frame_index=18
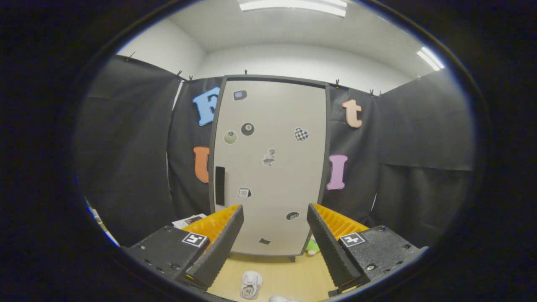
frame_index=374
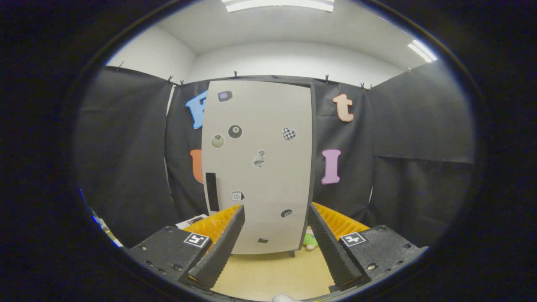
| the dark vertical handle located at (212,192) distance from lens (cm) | 37.7 |
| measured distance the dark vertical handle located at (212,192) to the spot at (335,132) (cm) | 101.7 |
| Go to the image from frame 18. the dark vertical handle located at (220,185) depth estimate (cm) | 38.4 |
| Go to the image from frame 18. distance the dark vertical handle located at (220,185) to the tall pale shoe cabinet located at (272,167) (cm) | 17.1 |
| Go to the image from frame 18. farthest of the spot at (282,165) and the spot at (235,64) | spot at (235,64) |
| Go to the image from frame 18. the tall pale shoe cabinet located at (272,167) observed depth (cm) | 39.7 |
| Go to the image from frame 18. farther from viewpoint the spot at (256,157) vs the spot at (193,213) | spot at (193,213) |
